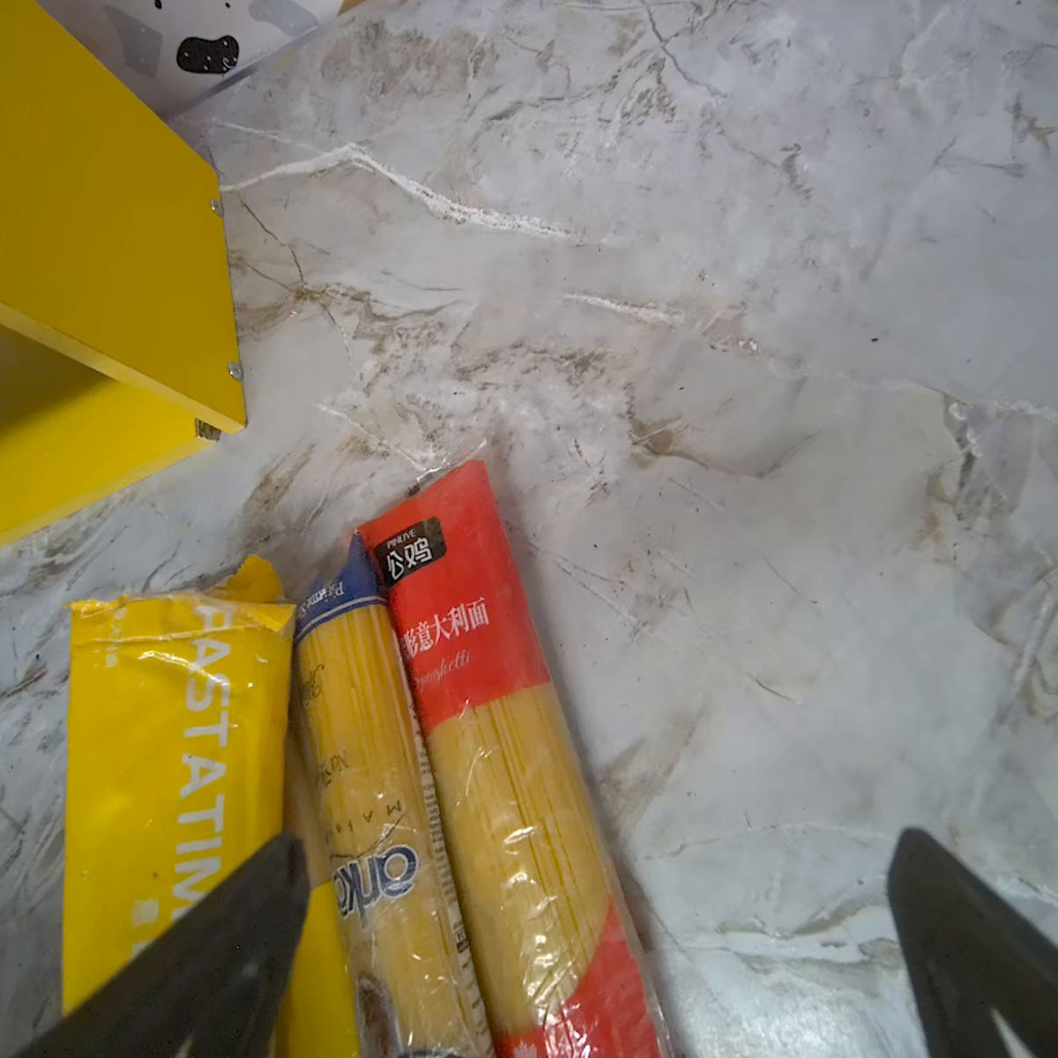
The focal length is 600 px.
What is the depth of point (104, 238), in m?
0.308
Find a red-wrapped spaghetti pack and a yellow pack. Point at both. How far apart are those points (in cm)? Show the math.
Red-wrapped spaghetti pack: at (569, 1001), depth ≈ 22.0 cm
Yellow pack: at (181, 663), depth ≈ 24.1 cm
Difference across the image ≈ 19.4 cm
Depth difference = 24.1 − 22.0 = 2.1 cm
Straight-line distance = √(difference across the image² + depth difference²) = √(19.4² + 2.1²) = 19.5 cm
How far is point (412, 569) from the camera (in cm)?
27.2
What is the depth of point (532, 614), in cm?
27.4
